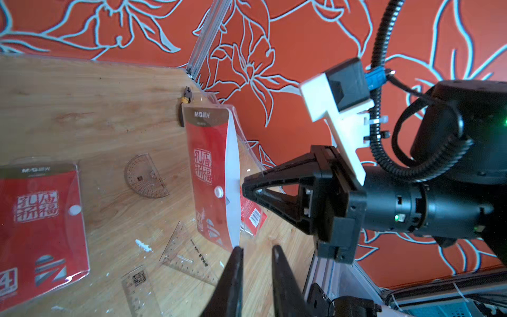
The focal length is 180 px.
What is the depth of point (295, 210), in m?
0.195
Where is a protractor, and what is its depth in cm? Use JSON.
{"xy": [146, 177], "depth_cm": 34.5}
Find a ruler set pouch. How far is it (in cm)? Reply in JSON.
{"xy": [211, 175], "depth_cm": 17.9}
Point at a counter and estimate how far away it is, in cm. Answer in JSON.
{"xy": [90, 110], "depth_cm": 35.5}
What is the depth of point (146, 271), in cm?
26.8
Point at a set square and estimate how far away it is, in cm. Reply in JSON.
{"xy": [189, 258], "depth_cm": 31.2}
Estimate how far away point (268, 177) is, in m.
0.188
